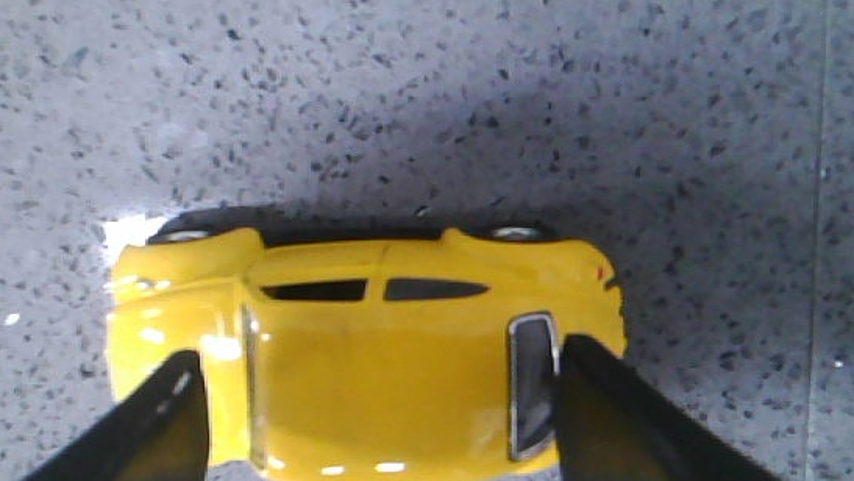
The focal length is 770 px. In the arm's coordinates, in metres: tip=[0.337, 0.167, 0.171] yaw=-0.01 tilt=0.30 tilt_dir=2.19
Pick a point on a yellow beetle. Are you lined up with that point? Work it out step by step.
Yellow beetle: at (387, 361)
Spot straight below the gripper: (411, 369)
Offset right in the image ≈ -0.004 m
Offset up in the image ≈ 0.001 m
Image right, in the arm's axes = (cos(yaw), sin(yaw)) = (cos(-0.01), sin(-0.01)) = (1.000, -0.010)
Image up, in the arm's axes = (-sin(yaw), cos(yaw)) = (0.010, 1.000)
Move = offset right × image right + offset up × image up = -0.004 × (1.000, -0.010) + 0.001 × (0.010, 1.000) = (-0.004, 0.001) m
Target = tip + move = (0.337, 0.167) + (-0.004, 0.001) = (0.333, 0.168) m
Distance to move = √((-0.004)² + 0.001²) = 0.004 m
Lined up (within 0.02 m)? 0.004 < 0.02, so yes
